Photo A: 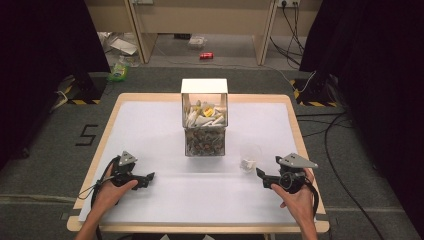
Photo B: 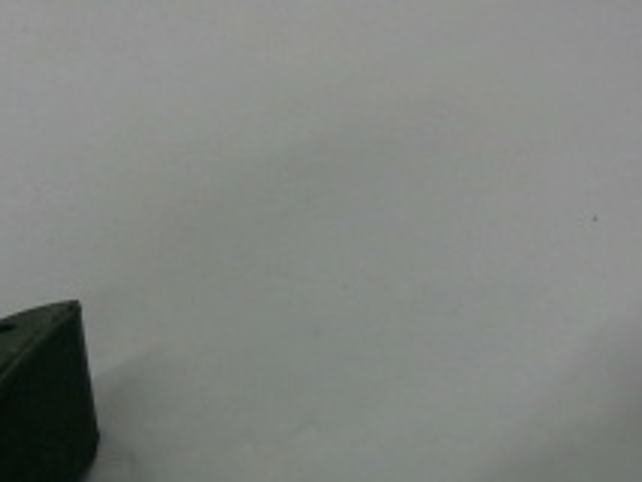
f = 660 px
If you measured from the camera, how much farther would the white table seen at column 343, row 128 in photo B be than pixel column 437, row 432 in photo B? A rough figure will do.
Approximately 4 cm.
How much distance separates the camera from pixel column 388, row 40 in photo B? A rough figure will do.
Approximately 18 cm.
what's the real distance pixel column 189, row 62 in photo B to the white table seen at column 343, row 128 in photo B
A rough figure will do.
Approximately 4 cm.
